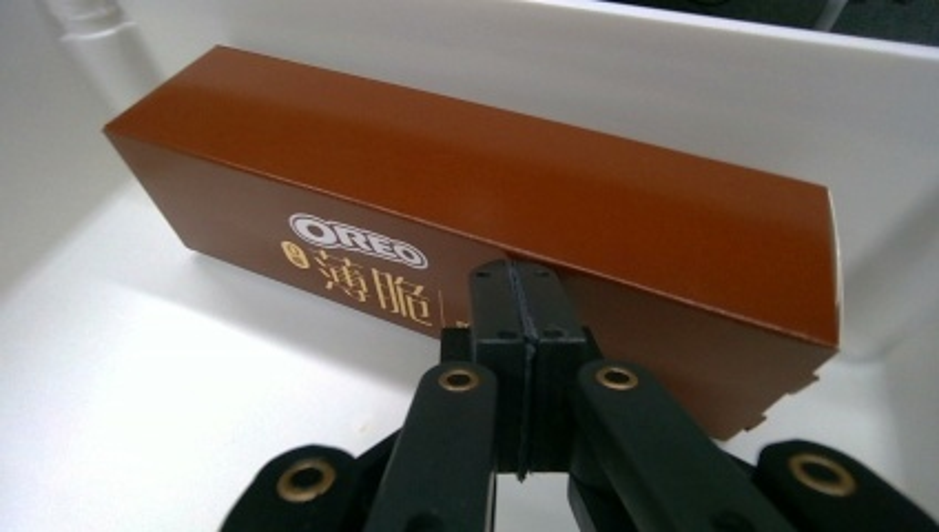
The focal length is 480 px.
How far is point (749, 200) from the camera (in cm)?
9.6
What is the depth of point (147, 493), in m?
0.13
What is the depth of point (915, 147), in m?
0.11
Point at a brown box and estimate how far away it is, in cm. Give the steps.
Location: (351, 182)
Endpoints: (123, 155), (838, 328)
Size in pixels = √((838 − 123)² + (328 − 155)²) = 736 px
Real size ≈ 18.6 cm
Distance from the camera = focal length × real size ÷ size in pixels = 480 × 18.6 ÷ 736 = 12.1 cm
